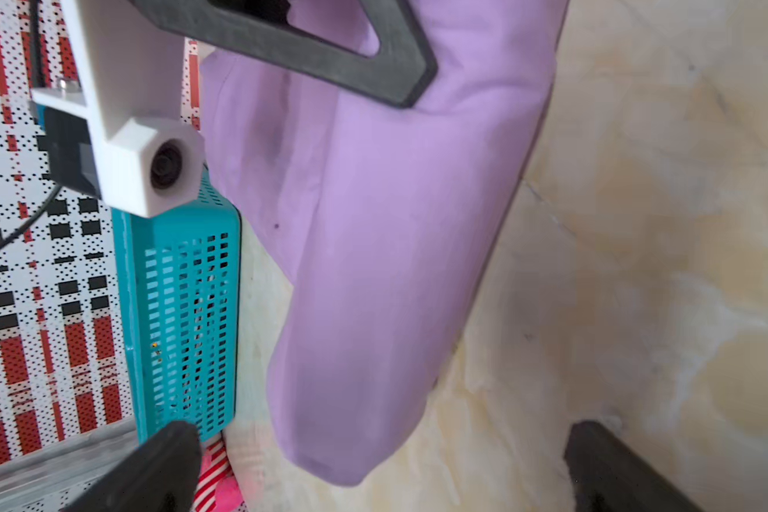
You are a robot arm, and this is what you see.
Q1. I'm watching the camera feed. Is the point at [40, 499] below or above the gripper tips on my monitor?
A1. In the picture, the point at [40, 499] is below the gripper tips.

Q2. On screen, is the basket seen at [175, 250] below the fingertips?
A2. No.

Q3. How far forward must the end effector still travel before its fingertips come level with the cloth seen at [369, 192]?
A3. Approx. 46 mm.

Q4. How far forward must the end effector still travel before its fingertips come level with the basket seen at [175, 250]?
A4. Approx. 254 mm.

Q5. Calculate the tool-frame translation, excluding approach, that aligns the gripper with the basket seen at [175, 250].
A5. It's 188 mm to the left and 98 mm down.

